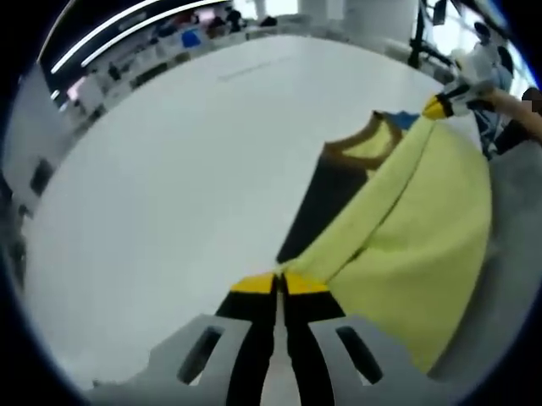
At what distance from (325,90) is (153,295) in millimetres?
383

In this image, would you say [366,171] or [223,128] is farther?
[223,128]

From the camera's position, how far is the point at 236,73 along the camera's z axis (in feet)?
1.23

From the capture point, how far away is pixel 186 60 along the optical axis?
5.208 feet

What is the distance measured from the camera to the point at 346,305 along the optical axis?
107 millimetres

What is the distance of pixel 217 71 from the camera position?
41.2 centimetres

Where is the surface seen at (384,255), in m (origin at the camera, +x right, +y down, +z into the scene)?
(0.084, 0.045, 0.119)

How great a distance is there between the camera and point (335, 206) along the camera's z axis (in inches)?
5.91

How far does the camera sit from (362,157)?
0.585 feet

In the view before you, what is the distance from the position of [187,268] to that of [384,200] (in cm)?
18.3

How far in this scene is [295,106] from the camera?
0.810ft

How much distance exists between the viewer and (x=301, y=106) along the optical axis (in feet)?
0.80

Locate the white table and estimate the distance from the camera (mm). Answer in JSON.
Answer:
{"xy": [170, 194], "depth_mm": 177}

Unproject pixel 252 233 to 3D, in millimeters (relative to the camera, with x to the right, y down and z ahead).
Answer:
(-20, 29, 146)

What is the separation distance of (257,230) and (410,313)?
0.477 ft

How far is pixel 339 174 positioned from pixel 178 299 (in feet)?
0.61

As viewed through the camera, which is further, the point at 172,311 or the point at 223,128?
the point at 223,128

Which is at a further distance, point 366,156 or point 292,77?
point 292,77
